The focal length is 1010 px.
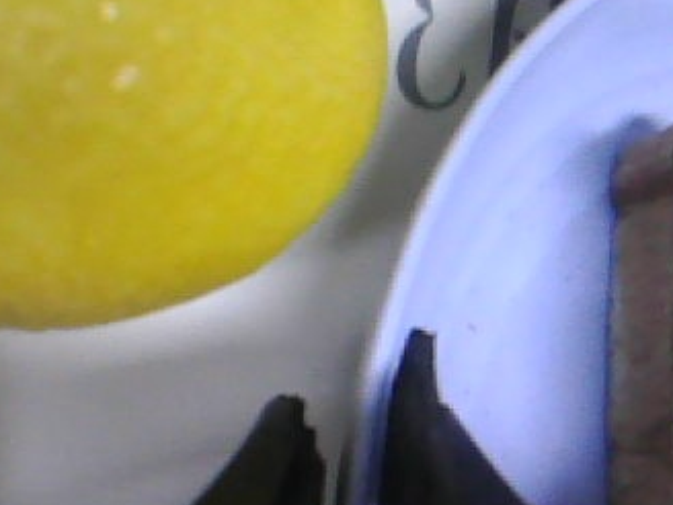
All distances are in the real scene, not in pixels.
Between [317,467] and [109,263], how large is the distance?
0.039m

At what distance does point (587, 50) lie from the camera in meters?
0.161

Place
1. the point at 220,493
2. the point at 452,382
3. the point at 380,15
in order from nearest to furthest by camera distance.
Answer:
the point at 220,493, the point at 380,15, the point at 452,382

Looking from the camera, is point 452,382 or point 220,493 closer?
point 220,493

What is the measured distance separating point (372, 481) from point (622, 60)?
0.304 feet

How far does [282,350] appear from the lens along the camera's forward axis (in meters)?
0.146

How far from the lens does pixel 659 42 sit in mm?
173

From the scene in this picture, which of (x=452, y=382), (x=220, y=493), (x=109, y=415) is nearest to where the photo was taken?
(x=220, y=493)

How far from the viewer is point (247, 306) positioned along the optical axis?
144mm

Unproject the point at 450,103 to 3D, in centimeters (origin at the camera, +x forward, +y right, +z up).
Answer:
(16.7, 1.9, 2.5)

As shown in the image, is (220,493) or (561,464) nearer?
(220,493)

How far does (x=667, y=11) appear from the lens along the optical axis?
167 millimetres

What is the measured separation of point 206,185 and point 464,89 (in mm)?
88

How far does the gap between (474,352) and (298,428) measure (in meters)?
0.056

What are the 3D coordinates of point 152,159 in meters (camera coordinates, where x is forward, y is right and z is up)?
(0.086, -0.015, 0.008)

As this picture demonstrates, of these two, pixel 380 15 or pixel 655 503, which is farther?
pixel 655 503

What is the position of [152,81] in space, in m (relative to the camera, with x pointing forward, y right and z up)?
(0.084, -0.015, 0.014)

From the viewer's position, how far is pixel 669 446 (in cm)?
14.8

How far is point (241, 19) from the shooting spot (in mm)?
90

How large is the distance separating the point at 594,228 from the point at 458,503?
0.096m

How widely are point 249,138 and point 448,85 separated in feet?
0.271

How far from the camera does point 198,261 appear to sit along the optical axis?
0.095m

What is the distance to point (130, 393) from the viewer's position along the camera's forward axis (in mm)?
135
